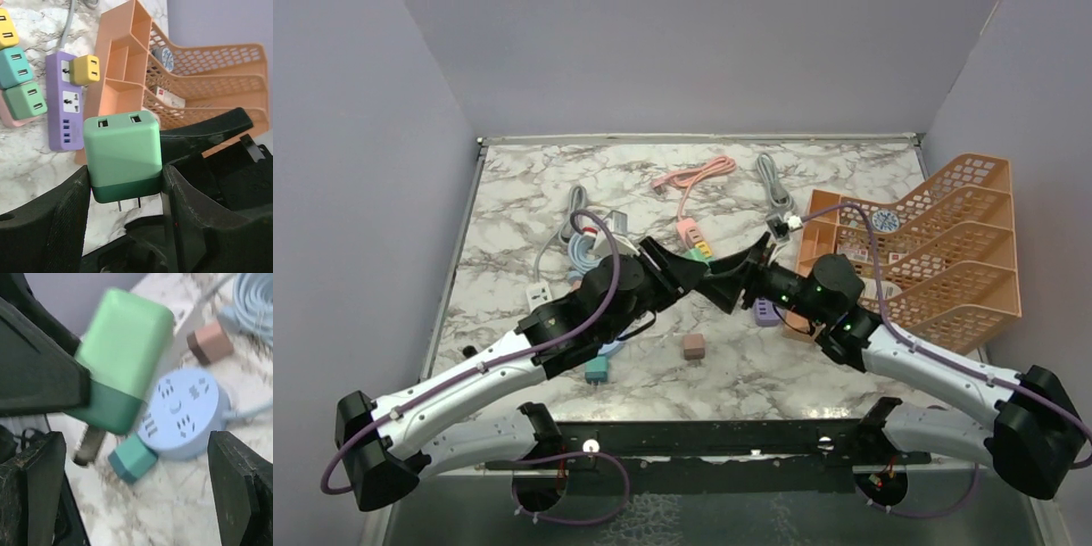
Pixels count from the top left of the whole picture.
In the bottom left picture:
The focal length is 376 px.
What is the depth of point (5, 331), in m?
0.120
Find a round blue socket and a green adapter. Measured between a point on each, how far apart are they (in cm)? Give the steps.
Round blue socket: pixel (184, 410), depth: about 41.5 cm
Green adapter: pixel (123, 360), depth: about 12.2 cm
Offset across the image: about 5.3 cm
Depth offset = 41.5 - 12.2 = 29.3 cm
Total distance = sqrt(offset across the image^2 + depth offset^2) = sqrt(5.3^2 + 29.3^2) = 29.8 cm
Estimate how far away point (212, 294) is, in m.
0.549
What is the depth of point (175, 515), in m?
0.384
